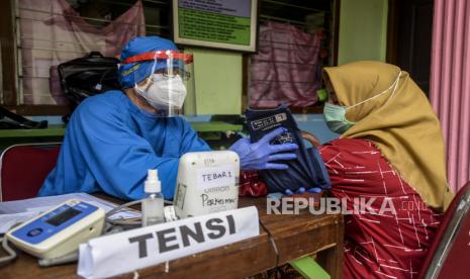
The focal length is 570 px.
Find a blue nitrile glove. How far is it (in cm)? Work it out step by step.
Pixel: (264, 152)
Endpoints: (230, 150), (297, 148)
Size in pixels = √((297 − 230)² + (150 − 148)²) = 67 px
Physical size ≈ 16.7 cm
Depth = focal length × physical size / size in pixels = 570 × 16.7 / 67 = 142.1 cm
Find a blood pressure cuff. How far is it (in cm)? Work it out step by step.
Pixel: (298, 166)
Endpoints: (260, 110), (311, 187)
Size in pixels = √((311 − 260)² + (187 − 110)²) = 92 px
Physical size ≈ 23.3 cm
Depth = focal length × physical size / size in pixels = 570 × 23.3 / 92 = 144.4 cm
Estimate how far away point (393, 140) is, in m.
1.572
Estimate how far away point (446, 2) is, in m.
2.265
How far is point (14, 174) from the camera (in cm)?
194.2
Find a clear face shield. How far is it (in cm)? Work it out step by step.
Pixel: (163, 79)
Endpoints: (154, 52), (174, 115)
Size in pixels = √((174 − 154)² + (115 − 52)²) = 66 px
Physical size ≈ 20.0 cm
Depth = focal length × physical size / size in pixels = 570 × 20.0 / 66 = 172.7 cm
